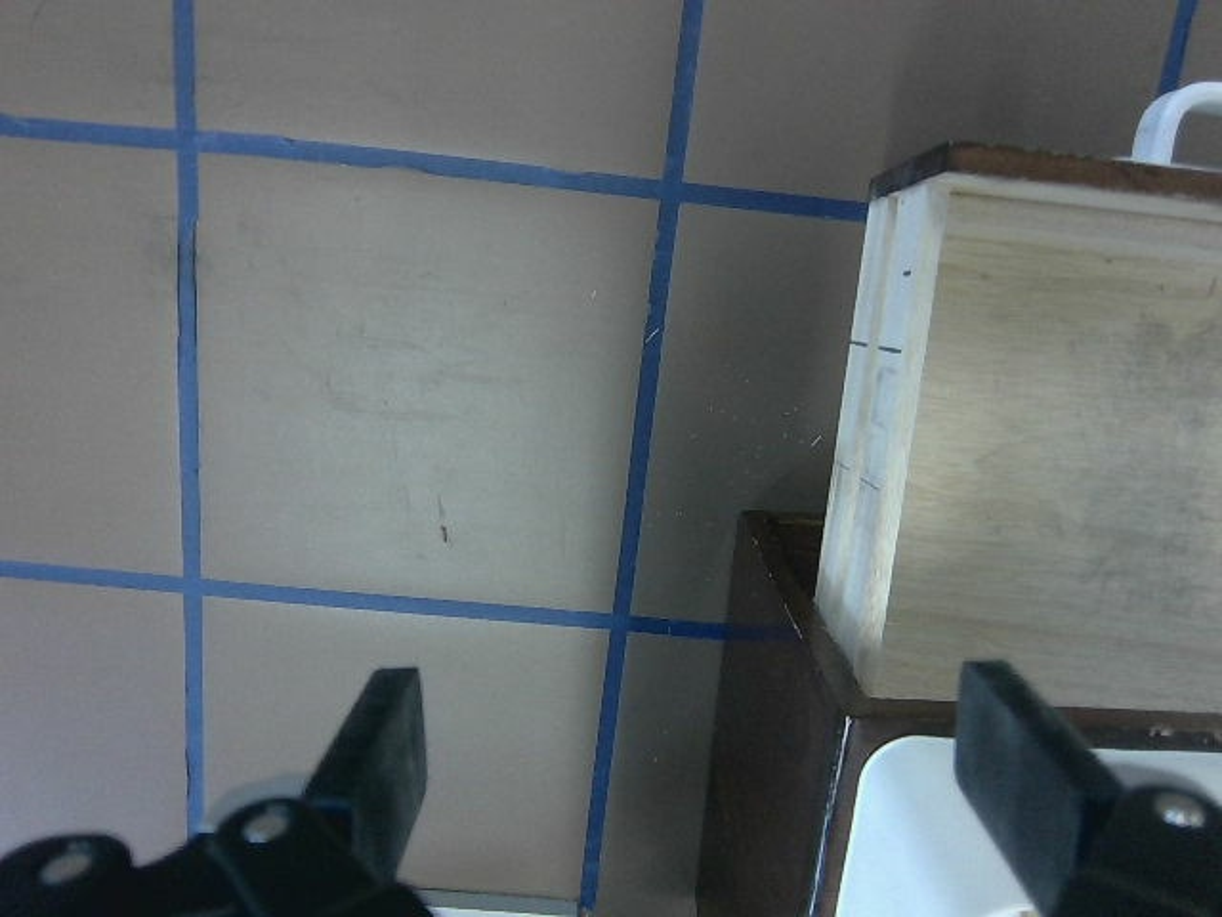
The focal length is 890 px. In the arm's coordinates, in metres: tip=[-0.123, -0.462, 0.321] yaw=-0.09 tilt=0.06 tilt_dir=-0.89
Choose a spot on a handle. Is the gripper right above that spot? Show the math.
Handle: pixel (1152, 132)
Spot straight below the gripper: (634, 378)
Offset right in the image ≈ 0.175 m
Offset up in the image ≈ 0.105 m
Image right, in the arm's axes = (cos(yaw), sin(yaw)) = (cos(-0.09), sin(-0.09)) = (0.996, -0.090)
Image up, in the arm's axes = (-sin(yaw), cos(yaw)) = (0.090, 0.996)
Move = offset right * image right + offset up * image up = 0.175 * (0.996, -0.090) + 0.105 * (0.090, 0.996) = (0.184, 0.089) m
New position = tip + move = (-0.123, -0.462) + (0.184, 0.089) = (0.061, -0.373) m
Length of the move = sqrt(0.184^2 + 0.089^2) = 0.204 m
Lined up (within 0.02 m)? 0.204 >= 0.02, so no
